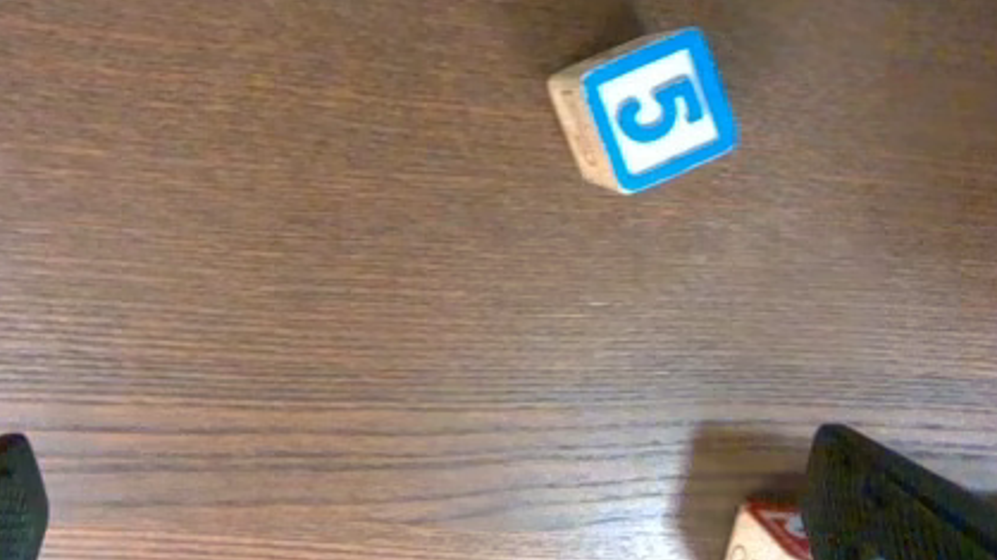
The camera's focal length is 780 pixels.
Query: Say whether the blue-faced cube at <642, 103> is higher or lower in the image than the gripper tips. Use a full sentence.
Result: In the image, the blue-faced cube at <642, 103> appears higher than the gripper tips.
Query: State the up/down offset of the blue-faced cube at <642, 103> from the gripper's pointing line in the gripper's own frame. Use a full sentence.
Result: In the gripper frame, the vertical correction needed to align with the blue-faced cube at <642, 103> is 0.6 inches up.
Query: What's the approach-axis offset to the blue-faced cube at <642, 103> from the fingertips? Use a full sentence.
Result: The along-axis distance from the fingertips to the blue-faced cube at <642, 103> works out to 3.8 inches.
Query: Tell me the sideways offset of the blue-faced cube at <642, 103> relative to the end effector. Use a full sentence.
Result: To line the gripper up with the blue-faced cube at <642, 103>, it needs to move 1.9 inches to the right.
